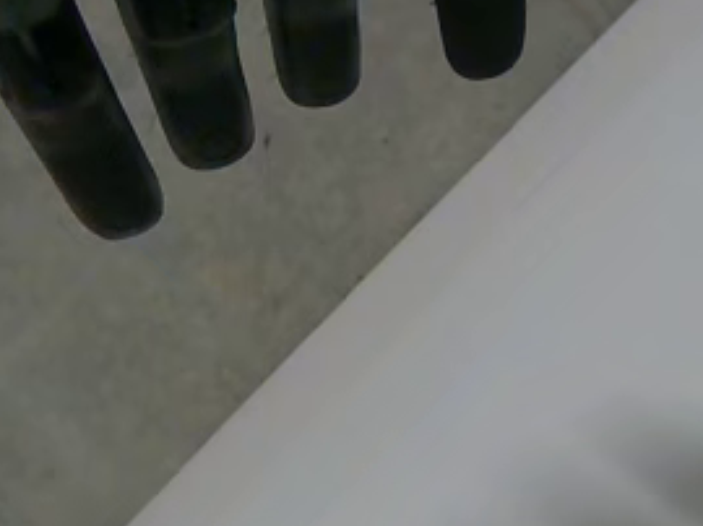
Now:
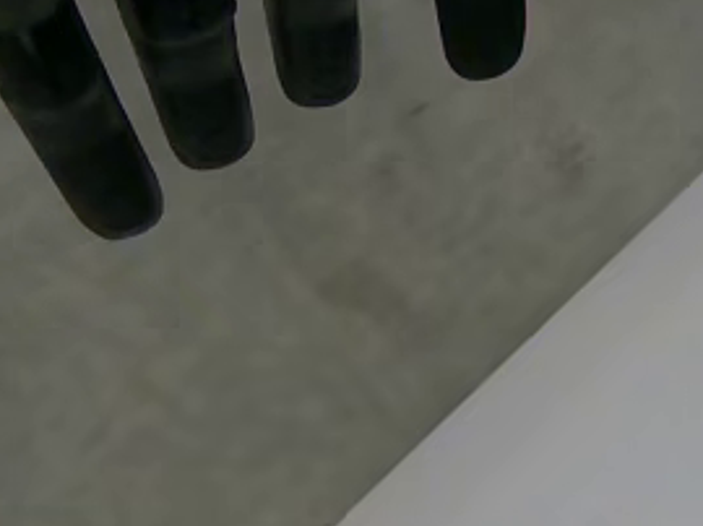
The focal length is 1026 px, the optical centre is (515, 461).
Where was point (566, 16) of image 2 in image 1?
out of view
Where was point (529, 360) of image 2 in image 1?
out of view
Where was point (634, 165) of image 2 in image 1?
out of view
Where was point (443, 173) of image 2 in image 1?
out of view
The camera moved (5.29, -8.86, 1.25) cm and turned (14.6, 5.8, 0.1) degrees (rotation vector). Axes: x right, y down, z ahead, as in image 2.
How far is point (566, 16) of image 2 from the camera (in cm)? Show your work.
Same point in image 1: out of view, so can't triangulate
Depth by eye ≈ 72.4 cm
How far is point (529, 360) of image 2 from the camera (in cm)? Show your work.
Same point in image 1: out of view, so can't triangulate
Depth by eye ≈ 67.9 cm
